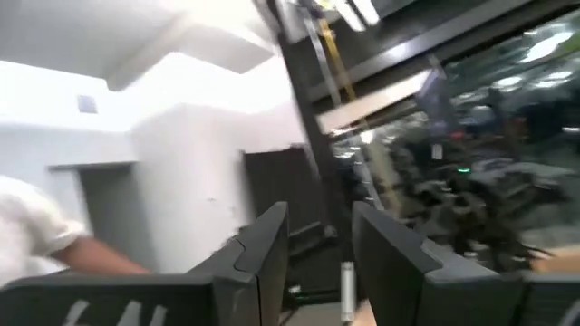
Q: Does the surface at 276,283 sit beyond the 6 centimetres mark from the camera? True or false?
A: True.
Q: Which one is more in the foreground, the surface at 155,182 or the surface at 80,27?
A: The surface at 80,27.
Q: Of the surface at 207,263 and the surface at 233,83, which lies nearer to the camera?
A: The surface at 207,263.
Q: Not the pixel distance, the real one: how far is the surface at 80,27 from the surface at 233,83 (centimeters)? No need to be exact. Spell it out.
A: One hundred sixty-eight centimetres.
Q: Less than 100 centimetres from the camera: is that where the surface at 549,81 is? True or false?
A: False.
Q: Between the surface at 155,182 and the surface at 276,283, how far is it (centimeters)? No need to be exact. Spell it out.
A: Three hundred eighty-three centimetres.
Q: Find the depth of the surface at 290,178. (Unit: centimeters) No need to be exact. Spell it out.
A: Three hundred fifty-one centimetres.
